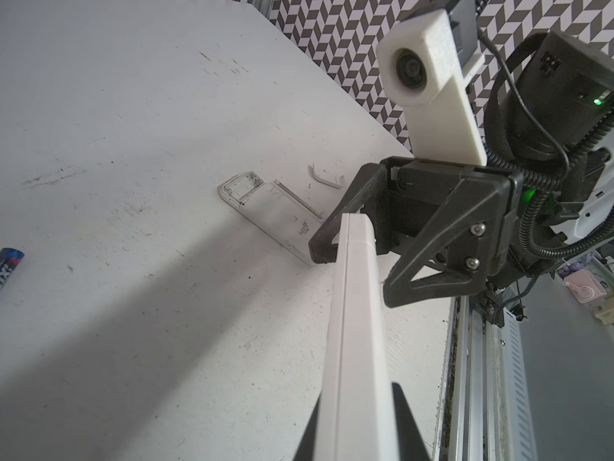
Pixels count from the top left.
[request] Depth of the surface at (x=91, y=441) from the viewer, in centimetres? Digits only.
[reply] 16.7
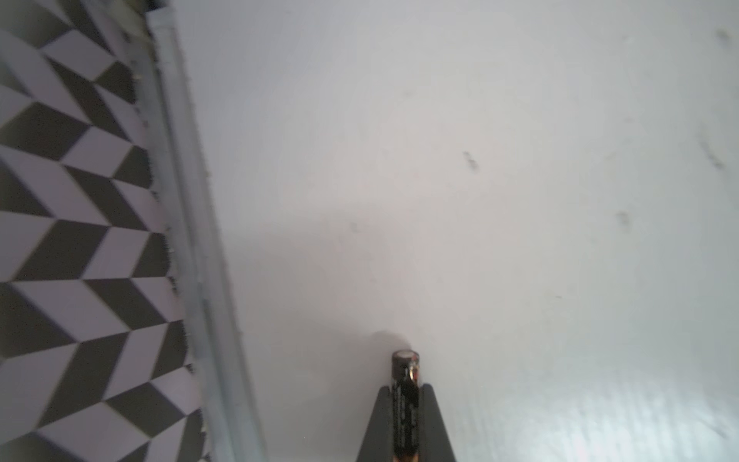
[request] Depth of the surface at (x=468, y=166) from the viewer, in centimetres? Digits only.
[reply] 10.4
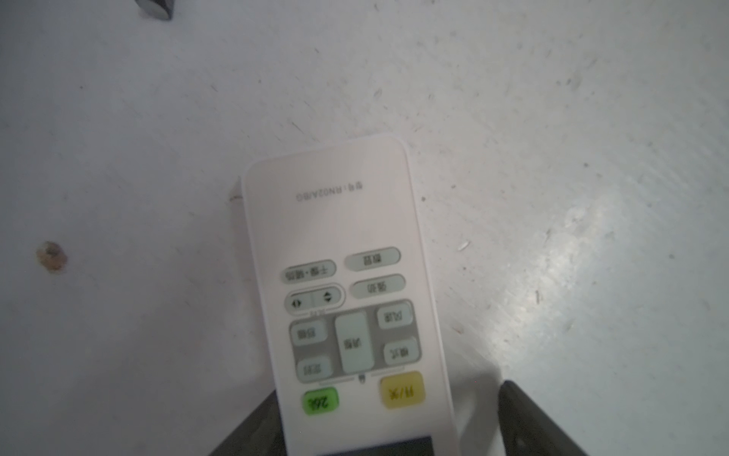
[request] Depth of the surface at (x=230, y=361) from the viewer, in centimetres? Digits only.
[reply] 9.9
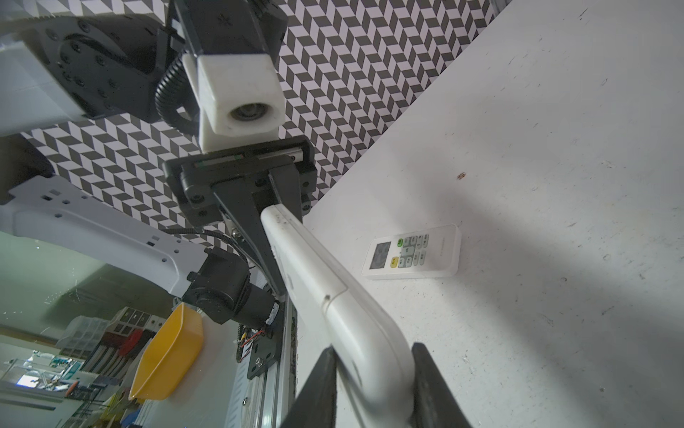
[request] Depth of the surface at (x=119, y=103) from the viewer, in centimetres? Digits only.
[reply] 19.2
